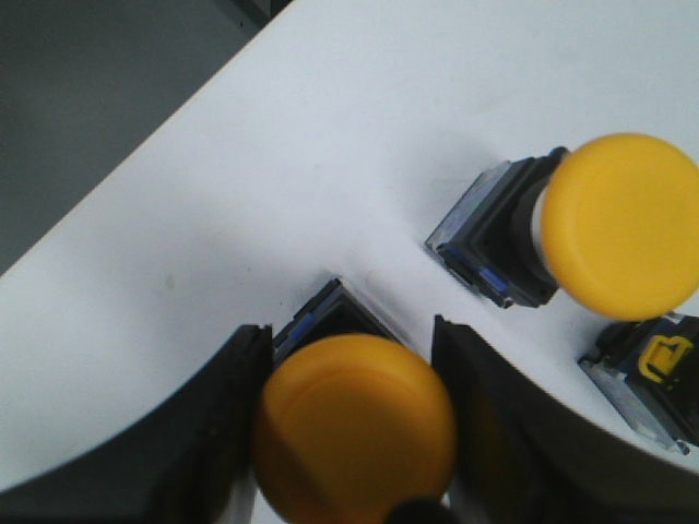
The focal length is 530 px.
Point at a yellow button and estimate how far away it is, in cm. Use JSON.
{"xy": [619, 213], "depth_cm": 10.8}
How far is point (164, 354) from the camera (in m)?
0.17
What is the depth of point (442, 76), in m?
0.18
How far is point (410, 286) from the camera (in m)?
0.18
